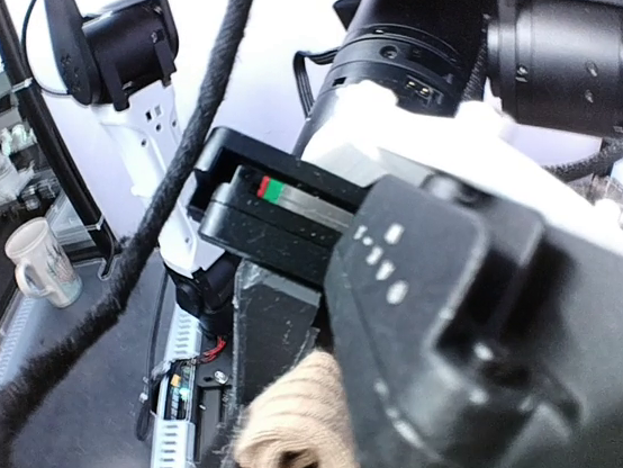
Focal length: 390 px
hey which is further back, the point at (262,123) or the point at (274,236)
point at (262,123)
Which is closer: the point at (213,300), the point at (300,456)?
point at (300,456)
please estimate depth for the point at (337,399)
Give it in millimetres. Just the number.
82
At what distance from the camera does the point at (357,66) appear, in millimetres? Just the number.
118
